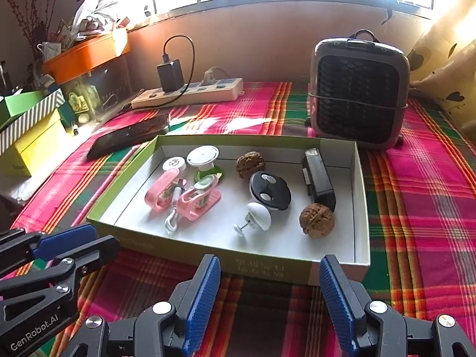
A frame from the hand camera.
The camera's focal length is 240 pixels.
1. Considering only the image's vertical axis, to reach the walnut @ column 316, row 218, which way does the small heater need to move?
down
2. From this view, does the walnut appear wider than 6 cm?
no
